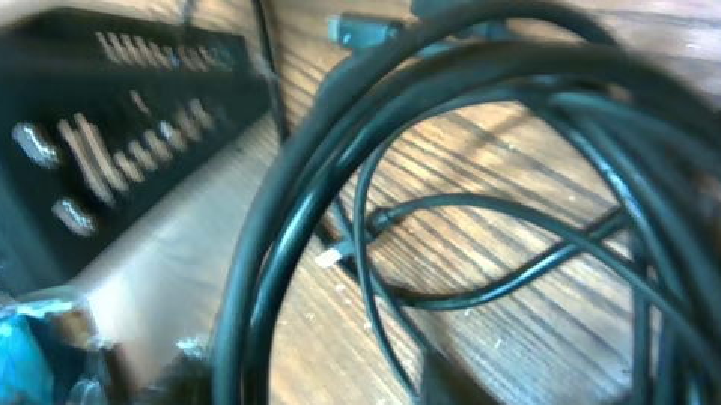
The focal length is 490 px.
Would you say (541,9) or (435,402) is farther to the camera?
(541,9)

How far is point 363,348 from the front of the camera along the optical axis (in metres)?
0.19

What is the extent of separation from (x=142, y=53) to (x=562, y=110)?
0.505 feet

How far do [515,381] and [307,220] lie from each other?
0.296ft

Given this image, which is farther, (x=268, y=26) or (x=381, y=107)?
(x=268, y=26)

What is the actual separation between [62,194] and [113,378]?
0.41 metres

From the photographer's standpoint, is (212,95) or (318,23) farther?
(318,23)

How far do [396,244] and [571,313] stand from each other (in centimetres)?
6.2

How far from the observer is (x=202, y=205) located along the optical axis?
0.30m

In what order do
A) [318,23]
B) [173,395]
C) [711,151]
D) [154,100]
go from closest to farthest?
[173,395] < [711,151] < [154,100] < [318,23]

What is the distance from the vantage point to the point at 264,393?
0.269ft

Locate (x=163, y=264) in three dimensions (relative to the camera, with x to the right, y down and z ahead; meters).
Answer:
(-0.150, 0.047, 0.362)

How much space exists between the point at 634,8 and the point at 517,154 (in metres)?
0.04

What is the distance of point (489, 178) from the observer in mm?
141

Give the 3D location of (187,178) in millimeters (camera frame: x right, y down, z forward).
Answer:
(-50, -7, 137)

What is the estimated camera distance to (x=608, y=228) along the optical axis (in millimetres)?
116

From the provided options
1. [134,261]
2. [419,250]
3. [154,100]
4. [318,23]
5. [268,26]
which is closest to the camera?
[154,100]

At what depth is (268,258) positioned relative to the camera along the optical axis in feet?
0.26

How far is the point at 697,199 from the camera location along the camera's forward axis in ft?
0.33

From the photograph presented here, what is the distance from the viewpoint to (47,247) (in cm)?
12.0

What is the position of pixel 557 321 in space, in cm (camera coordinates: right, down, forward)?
(5.0, 3.0, 12.9)

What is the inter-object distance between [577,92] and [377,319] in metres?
0.10

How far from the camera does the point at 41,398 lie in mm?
1275
